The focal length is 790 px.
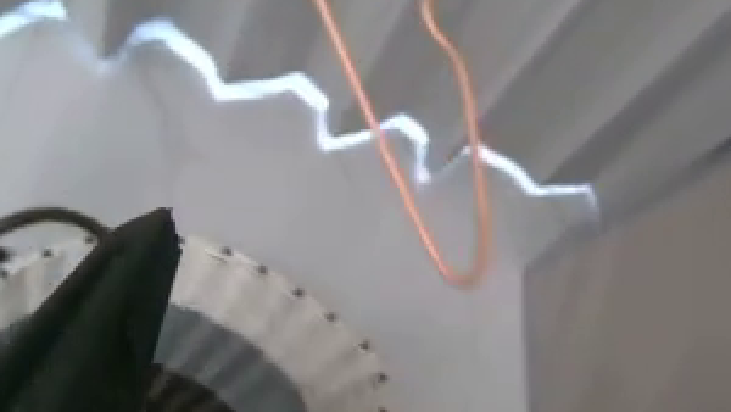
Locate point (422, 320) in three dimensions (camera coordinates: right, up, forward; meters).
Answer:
(0.100, -0.198, 1.345)

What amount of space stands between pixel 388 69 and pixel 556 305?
1.668 feet

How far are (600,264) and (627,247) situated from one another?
0.063 m

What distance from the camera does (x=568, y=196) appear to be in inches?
61.79

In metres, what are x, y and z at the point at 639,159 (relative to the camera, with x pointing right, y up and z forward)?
(0.501, 0.085, 1.415)

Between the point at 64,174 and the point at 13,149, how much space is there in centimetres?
8.0

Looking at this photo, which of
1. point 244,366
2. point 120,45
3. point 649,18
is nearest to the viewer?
point 244,366

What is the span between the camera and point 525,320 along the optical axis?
1.431 m

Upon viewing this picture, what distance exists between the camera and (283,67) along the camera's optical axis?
138.6 centimetres

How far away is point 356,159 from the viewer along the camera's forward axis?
1.447m

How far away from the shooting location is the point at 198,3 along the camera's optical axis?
1270 millimetres

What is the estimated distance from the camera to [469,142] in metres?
1.448

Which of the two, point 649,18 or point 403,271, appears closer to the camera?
point 649,18

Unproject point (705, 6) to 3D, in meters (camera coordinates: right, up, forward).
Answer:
(0.481, 0.283, 1.100)

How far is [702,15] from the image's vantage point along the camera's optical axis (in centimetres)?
111.2

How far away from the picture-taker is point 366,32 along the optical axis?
1.262 meters

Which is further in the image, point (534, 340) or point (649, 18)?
point (534, 340)

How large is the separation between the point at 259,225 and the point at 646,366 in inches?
25.71

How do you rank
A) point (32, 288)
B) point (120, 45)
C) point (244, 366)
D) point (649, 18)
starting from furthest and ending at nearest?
point (120, 45), point (649, 18), point (244, 366), point (32, 288)

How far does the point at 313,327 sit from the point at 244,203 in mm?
561

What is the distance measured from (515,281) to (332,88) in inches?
19.17

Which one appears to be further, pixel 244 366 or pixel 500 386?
pixel 500 386

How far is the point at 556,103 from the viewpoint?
1.356 meters
